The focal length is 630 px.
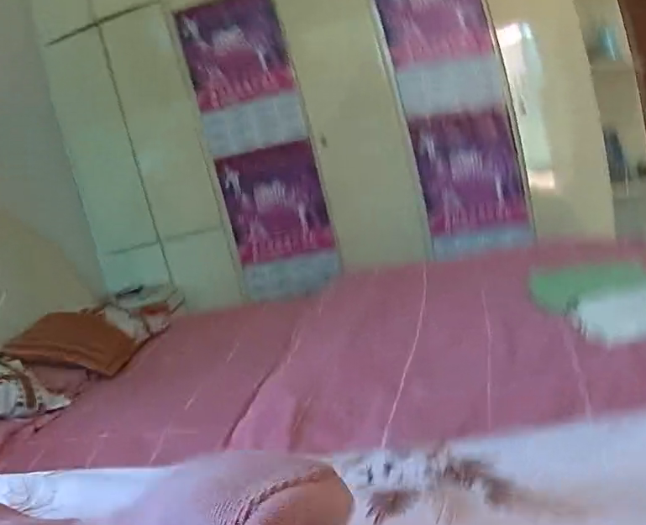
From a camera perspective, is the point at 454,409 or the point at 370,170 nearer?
the point at 454,409

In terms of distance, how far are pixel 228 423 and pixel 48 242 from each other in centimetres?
135.2

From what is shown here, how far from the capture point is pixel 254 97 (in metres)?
2.303

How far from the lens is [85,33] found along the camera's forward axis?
2291 mm

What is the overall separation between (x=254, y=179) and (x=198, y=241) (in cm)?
33.5

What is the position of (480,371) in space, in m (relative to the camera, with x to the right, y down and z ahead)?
(0.261, 0.171, 1.010)

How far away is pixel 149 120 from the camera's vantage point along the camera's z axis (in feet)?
7.745

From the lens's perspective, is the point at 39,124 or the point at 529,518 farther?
the point at 39,124

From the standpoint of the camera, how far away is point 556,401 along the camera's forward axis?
847mm

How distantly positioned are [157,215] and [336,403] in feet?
5.404

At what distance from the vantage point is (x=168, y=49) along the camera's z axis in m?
2.288

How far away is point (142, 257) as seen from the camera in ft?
8.137

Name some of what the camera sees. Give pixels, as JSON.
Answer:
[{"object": "garment", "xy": [269, 500]}]

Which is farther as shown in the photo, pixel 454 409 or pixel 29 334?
pixel 29 334

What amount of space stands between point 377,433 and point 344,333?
0.498 meters

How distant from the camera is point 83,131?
2.384m

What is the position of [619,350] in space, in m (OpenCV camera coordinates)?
(0.493, 0.121, 0.957)

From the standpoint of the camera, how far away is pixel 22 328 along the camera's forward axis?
6.113ft
